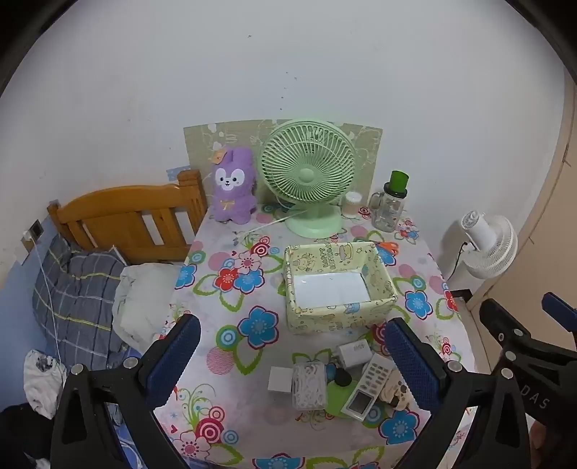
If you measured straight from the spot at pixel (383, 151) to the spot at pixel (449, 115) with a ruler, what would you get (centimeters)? 28.3 centimeters.
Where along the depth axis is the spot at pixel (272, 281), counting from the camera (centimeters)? 50.7 centimeters.
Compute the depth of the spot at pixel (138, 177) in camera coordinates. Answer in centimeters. 62.3 centimeters.
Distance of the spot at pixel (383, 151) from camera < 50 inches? Yep.
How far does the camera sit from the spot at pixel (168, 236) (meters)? 0.786 meters.
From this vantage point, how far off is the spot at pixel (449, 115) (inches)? 18.7 inches.
